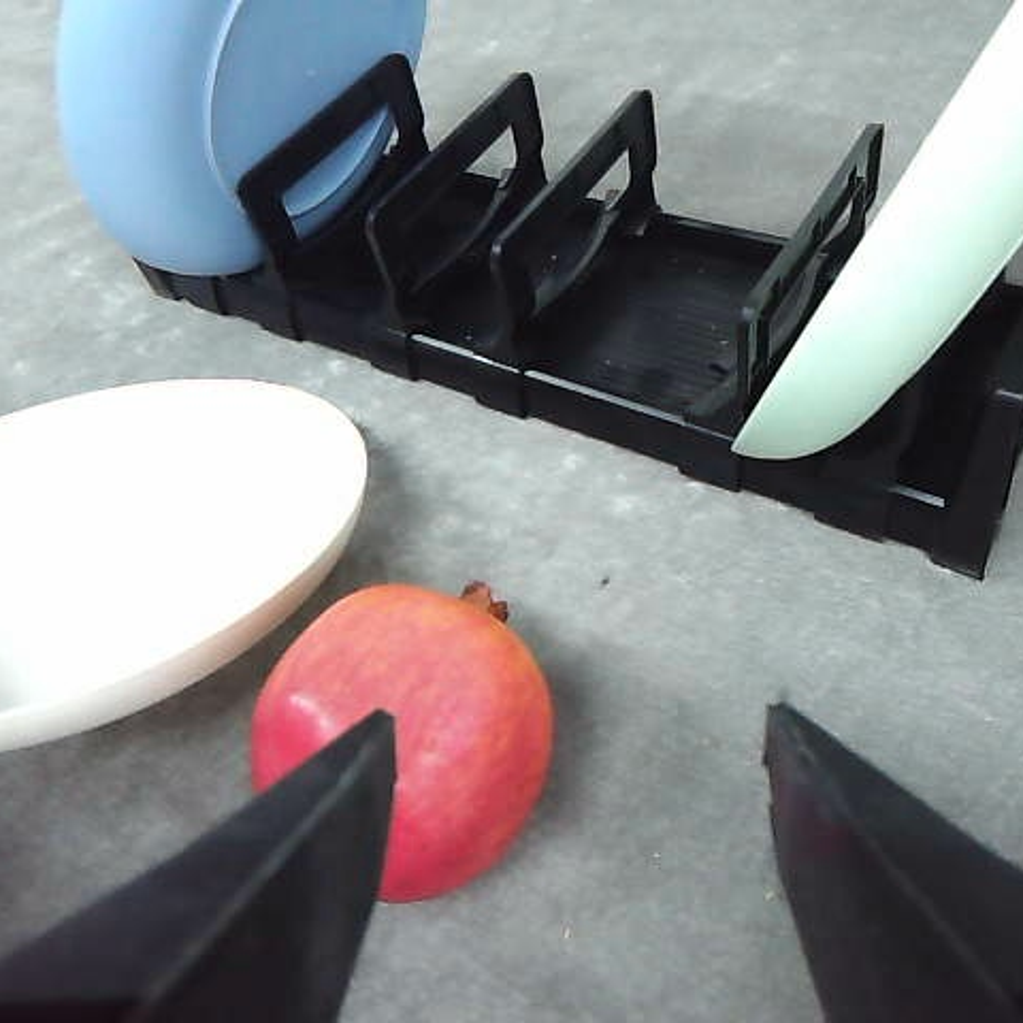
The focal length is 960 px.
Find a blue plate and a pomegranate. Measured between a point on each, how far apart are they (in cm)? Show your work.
Blue plate: at (177, 90), depth ≈ 32.7 cm
Pomegranate: at (433, 659), depth ≈ 23.4 cm
Difference across the image ≈ 20.4 cm
Depth difference = 32.7 − 23.4 = 9.3 cm
Straight-line distance = √(difference across the image² + depth difference²) = √(20.4² + 9.3²) = 22.4 cm
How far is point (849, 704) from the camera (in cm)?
28.1
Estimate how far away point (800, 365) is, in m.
0.219
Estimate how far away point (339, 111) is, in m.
0.406
